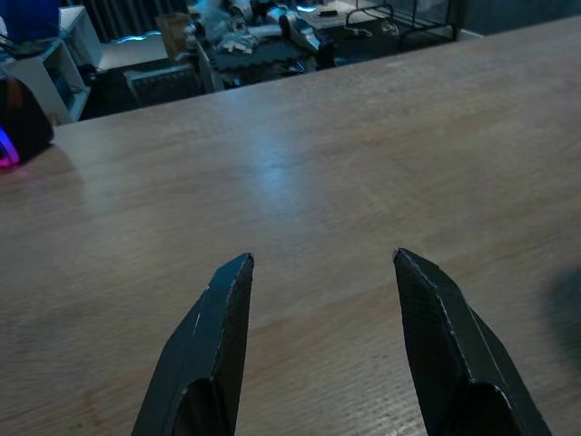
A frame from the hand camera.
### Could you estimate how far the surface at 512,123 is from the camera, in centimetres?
36.0 cm

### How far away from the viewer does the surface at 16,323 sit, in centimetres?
23.3 cm

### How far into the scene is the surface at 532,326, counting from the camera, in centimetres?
19.4 cm

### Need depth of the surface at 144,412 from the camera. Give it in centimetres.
6.4 cm

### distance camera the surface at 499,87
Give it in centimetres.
42.6 cm

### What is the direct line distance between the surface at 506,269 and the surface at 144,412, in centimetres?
22.2 cm

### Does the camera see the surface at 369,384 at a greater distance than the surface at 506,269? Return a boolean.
False

